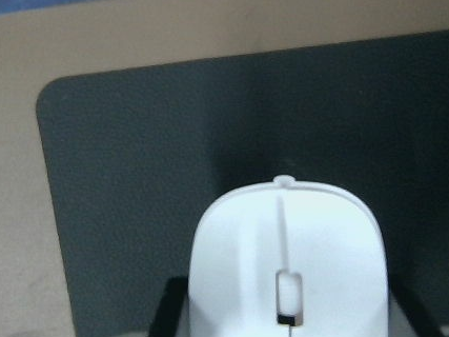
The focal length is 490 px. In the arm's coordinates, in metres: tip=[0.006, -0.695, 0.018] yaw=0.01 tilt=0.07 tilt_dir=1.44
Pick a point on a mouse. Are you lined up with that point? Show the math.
Mouse: pixel (284, 282)
Going straight down, the gripper lands at: (284, 300)
Gap right in the picture ~ -0.002 m
Gap up in the picture ~ 0.015 m
Picture right, in the arm's axes = (cos(yaw), sin(yaw)) = (cos(0.01), sin(0.01)) = (1.000, 0.010)
Picture up, in the arm's axes = (-sin(yaw), cos(yaw)) = (-0.010, 1.000)
Move = gap right * picture right + gap up * picture up = -0.002 * (1.000, 0.010) + 0.015 * (-0.010, 1.000) = (-0.002, 0.015) m
Target = tip + move = (0.006, -0.695) + (-0.002, 0.015) = (0.004, -0.680) m
Length of the move = sqrt((-0.002)**2 + 0.015**2) = 0.015 m
Lined up (within 0.02 m)? 0.015 < 0.02, so yes
